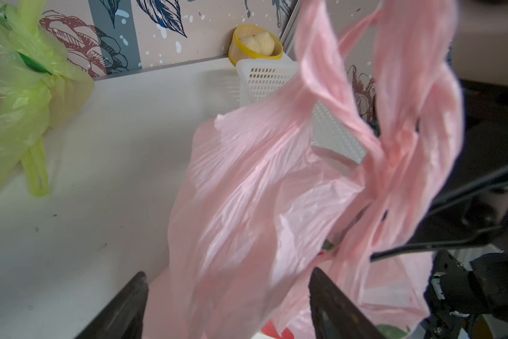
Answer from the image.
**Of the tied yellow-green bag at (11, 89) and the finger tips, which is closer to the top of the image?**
the tied yellow-green bag at (11, 89)

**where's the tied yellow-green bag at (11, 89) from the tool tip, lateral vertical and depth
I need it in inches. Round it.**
left by 9 in / up by 2 in / forward by 7 in

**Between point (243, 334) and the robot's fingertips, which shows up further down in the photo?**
point (243, 334)

